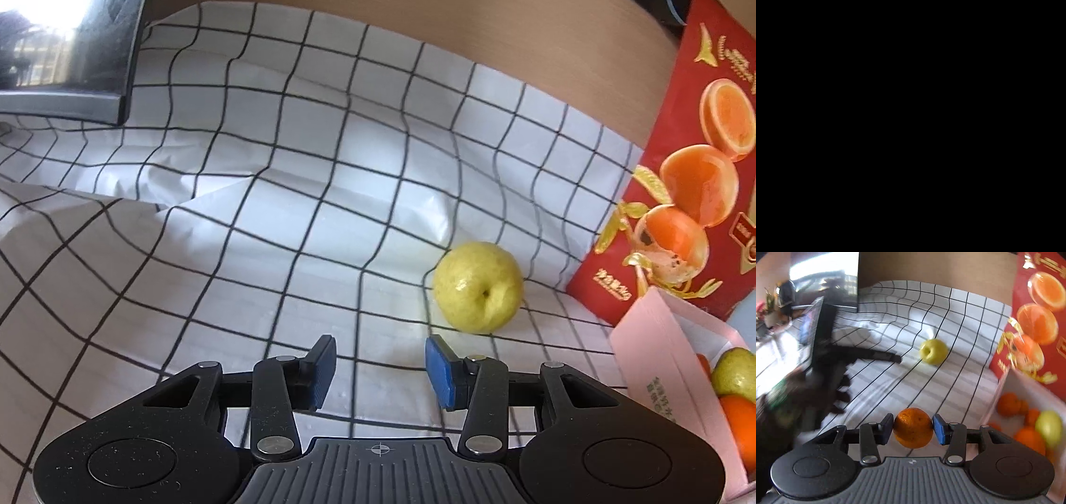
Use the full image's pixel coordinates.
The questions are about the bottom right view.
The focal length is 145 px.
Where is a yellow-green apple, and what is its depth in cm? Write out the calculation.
Pixel: (933, 351)
Endpoints: (921, 344), (945, 358)
Span in pixels = sqrt((945 - 921)^2 + (358 - 344)^2) = 28 px
Real span: about 6.0 cm
Depth = focal length * real span / span in pixels = 145 * 6.0 / 28 = 31.1 cm
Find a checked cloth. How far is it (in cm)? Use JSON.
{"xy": [959, 316], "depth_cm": 33.7}
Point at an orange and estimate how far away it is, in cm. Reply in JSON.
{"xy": [912, 427], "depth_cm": 11.1}
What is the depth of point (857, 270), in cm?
25.6
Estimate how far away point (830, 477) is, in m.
0.041
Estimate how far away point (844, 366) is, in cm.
18.0
